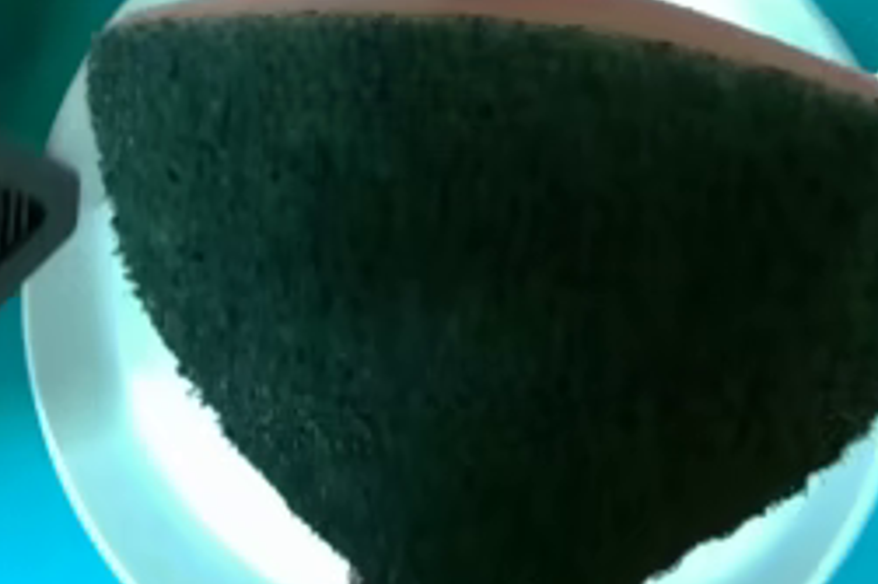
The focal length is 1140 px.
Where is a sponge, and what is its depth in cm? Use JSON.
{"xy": [547, 257], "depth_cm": 6.5}
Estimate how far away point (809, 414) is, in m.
0.07
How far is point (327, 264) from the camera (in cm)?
6.8
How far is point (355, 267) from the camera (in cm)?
6.7
